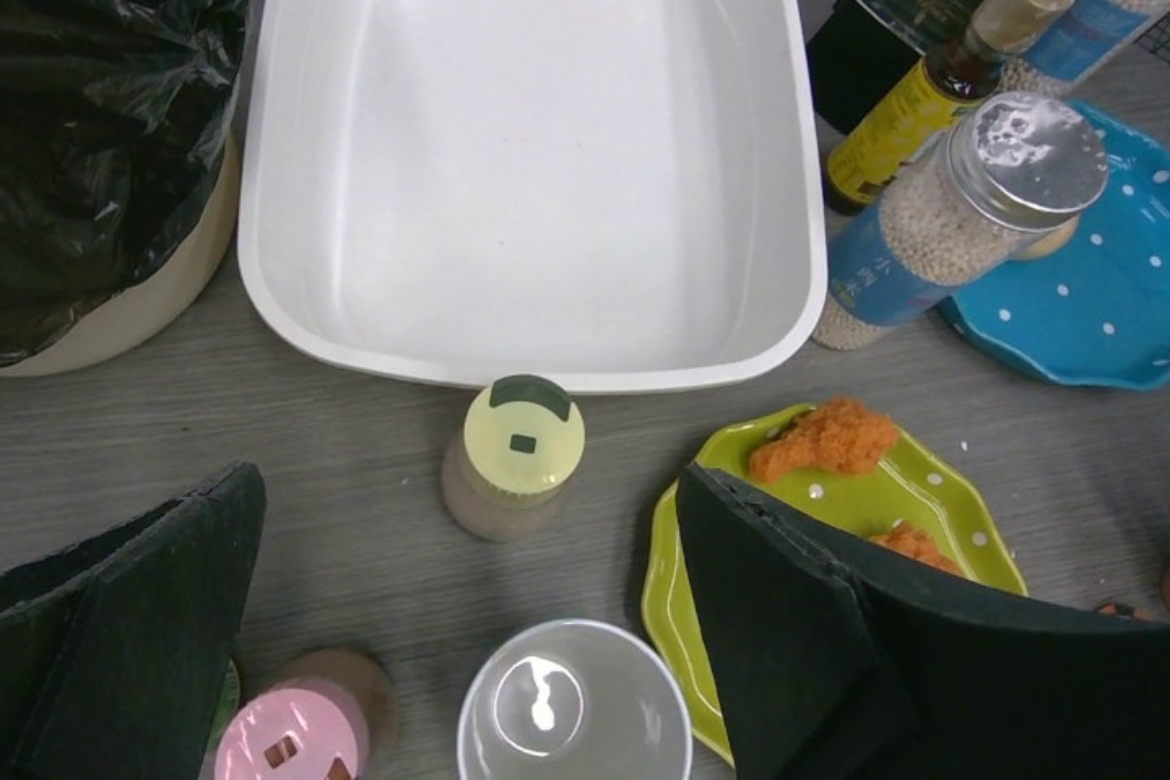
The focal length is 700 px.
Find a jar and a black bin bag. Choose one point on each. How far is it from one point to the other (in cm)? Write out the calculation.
Jar: pixel (1003, 179), depth: about 26.8 cm
Black bin bag: pixel (18, 121), depth: about 19.9 cm
Offset across the image: about 33.3 cm
Depth offset = 26.8 - 19.9 = 6.9 cm
Distance = sqrt(offset across the image^2 + depth offset^2) = sqrt(33.3^2 + 6.9^2) = 34.0 cm
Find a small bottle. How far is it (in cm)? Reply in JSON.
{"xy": [951, 80], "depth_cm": 33.5}
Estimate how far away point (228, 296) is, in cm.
38.6
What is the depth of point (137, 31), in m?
0.197
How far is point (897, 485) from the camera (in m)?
0.374
